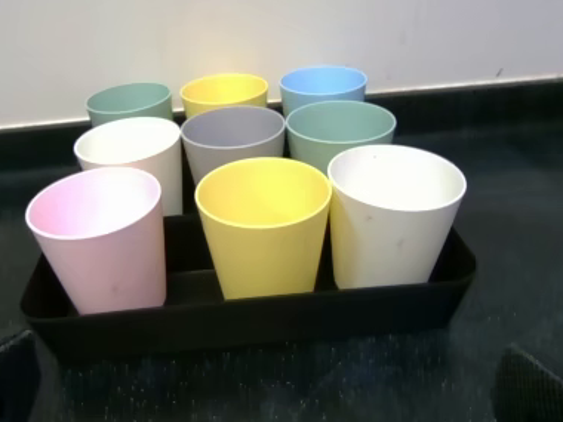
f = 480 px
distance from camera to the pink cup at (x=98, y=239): 25.6 centimeters
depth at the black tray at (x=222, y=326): 29.1 centimeters
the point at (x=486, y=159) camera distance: 52.8 centimeters
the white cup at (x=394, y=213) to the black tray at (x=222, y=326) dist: 12.2 centimeters
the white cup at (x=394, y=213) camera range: 28.0 centimeters
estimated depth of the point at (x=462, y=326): 32.6 centimeters
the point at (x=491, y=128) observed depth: 59.7 centimeters
